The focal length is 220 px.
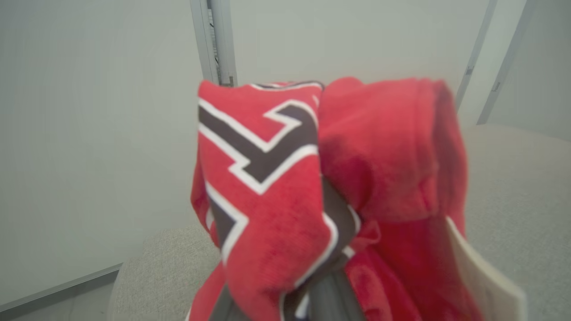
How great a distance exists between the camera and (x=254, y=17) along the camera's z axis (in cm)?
45.3

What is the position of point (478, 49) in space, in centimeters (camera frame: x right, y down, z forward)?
(73.8, -41.7, 80.0)

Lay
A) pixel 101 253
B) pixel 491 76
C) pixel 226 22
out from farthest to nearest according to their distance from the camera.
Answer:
pixel 491 76 → pixel 101 253 → pixel 226 22

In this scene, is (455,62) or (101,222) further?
(455,62)

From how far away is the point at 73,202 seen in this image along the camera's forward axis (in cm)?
44.8

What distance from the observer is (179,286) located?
202mm

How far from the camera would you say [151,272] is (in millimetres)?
218

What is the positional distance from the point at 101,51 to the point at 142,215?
37.3 cm

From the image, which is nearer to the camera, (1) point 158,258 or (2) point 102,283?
(1) point 158,258

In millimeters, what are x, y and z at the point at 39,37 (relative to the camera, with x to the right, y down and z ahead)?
(-369, -185, 311)

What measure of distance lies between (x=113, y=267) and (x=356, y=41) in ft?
2.962

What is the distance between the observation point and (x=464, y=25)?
2.475 ft

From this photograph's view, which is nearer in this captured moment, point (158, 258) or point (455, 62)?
point (158, 258)

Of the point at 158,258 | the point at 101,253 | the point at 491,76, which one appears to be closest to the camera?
the point at 158,258

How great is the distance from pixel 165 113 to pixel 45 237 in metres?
0.372

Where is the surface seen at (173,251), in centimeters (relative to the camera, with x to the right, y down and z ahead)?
(-11.9, 9.9, 23.7)

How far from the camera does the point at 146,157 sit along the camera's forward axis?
1.580 feet

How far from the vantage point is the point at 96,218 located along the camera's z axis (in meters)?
0.489

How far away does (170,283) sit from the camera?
0.674ft

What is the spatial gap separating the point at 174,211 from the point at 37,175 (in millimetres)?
278

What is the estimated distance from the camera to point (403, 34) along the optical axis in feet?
2.224

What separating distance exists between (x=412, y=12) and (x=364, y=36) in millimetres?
193

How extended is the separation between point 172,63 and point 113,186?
0.972 feet
